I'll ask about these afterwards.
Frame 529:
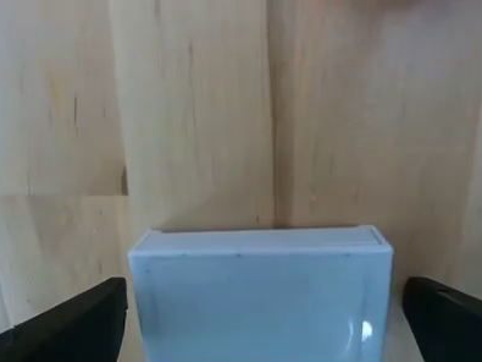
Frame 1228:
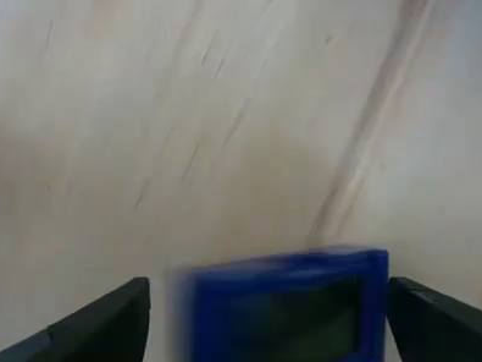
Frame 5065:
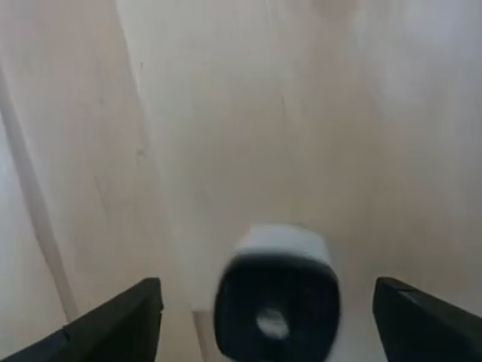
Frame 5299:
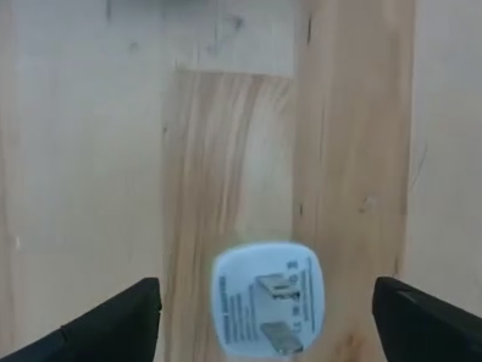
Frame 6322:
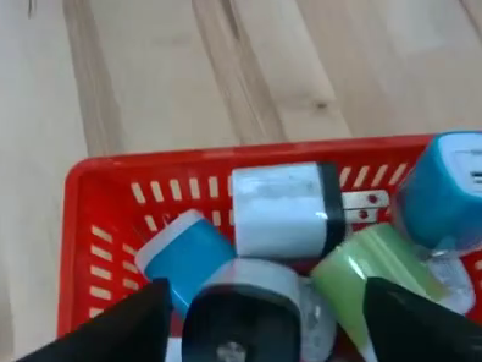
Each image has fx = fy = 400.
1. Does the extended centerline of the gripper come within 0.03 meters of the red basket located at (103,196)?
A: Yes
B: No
B
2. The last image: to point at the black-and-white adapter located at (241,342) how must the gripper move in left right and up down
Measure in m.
0.008 meters to the left; 0.001 meters down
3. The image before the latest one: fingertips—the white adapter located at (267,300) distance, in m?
0.006 meters
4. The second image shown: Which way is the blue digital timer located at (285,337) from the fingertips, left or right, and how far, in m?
0.004 meters to the right
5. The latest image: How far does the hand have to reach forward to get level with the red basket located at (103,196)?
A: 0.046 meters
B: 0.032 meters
B
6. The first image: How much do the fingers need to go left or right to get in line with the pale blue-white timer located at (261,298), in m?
0.004 meters to the left
